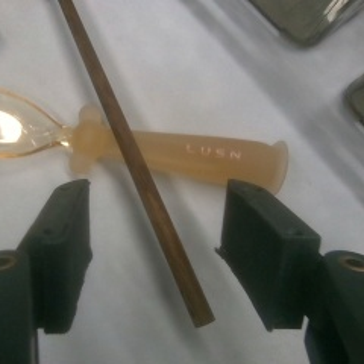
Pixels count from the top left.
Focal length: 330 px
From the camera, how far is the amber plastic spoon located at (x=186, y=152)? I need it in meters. ~0.125 meters.
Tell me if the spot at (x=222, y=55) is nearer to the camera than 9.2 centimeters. Nope.
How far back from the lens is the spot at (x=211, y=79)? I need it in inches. ~5.9 inches.
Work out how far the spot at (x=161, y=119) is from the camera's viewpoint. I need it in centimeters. ~14.0 centimeters.
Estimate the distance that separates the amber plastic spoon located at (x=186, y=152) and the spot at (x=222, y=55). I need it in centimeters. ~5.7 centimeters.
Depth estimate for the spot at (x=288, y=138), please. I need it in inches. ~5.8 inches.
